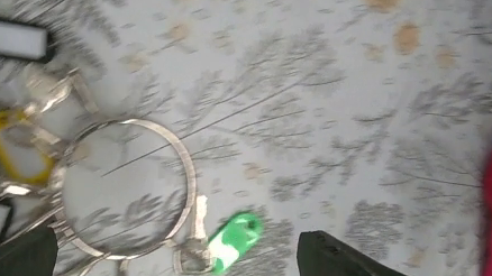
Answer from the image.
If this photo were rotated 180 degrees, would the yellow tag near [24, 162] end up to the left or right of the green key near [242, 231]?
right

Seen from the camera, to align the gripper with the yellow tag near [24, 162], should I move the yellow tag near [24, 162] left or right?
right

